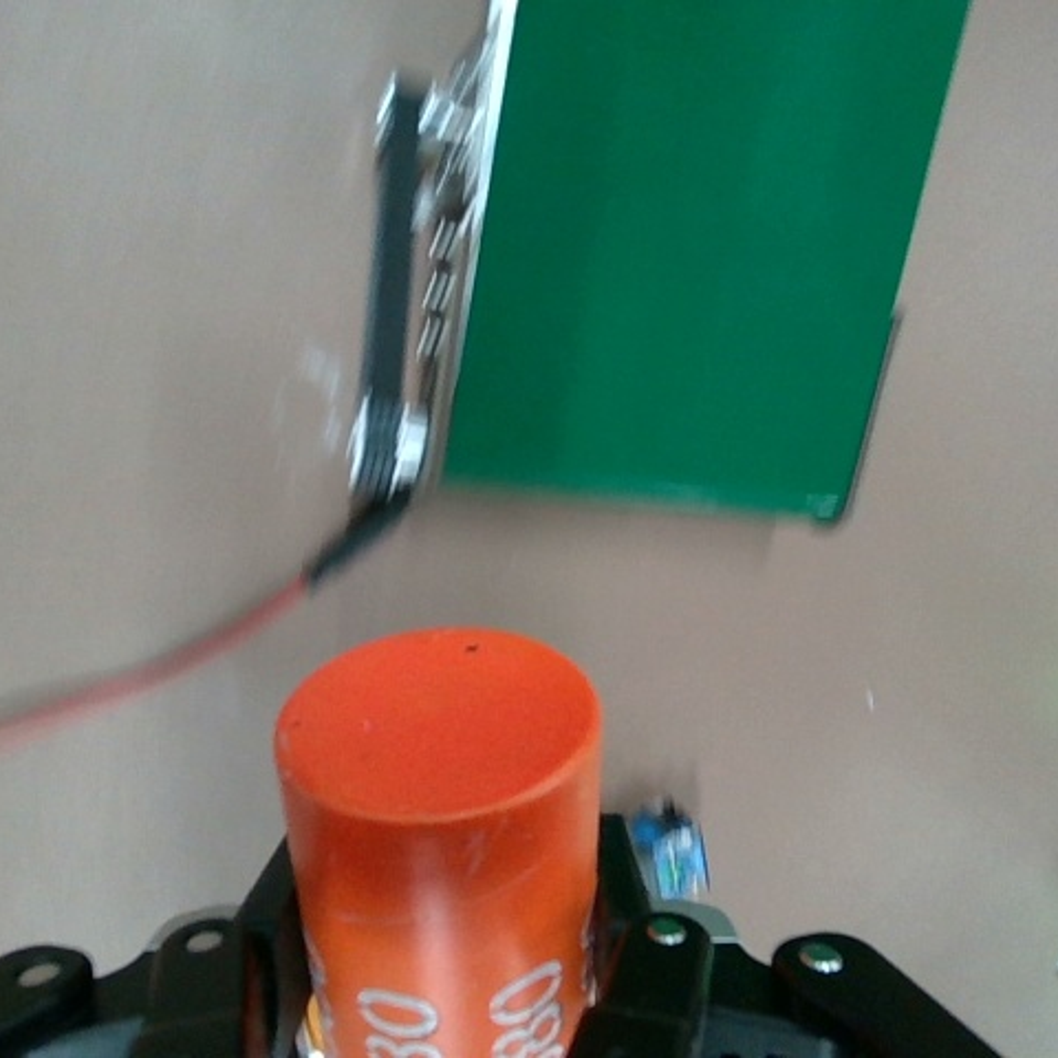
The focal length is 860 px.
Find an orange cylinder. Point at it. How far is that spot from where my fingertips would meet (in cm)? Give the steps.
Where the fingertips would meet: at (460, 861), depth ≈ 16.4 cm
Orange cylinder: at (441, 750), depth ≈ 11.6 cm
Forward = object depth - fingertip depth = 11.6 - 16.4 = -4.8 cm
Right of the fingertips ≈ 0.1 cm
Down from the fingertips ≈ -3.4 cm
Straight-line distance = √(forward² + right² + down²) = √((-4.8)² + 0.1² + (-3.4)²) = 5.9 cm
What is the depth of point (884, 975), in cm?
10.3
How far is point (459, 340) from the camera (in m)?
0.253
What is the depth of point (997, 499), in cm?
41.6
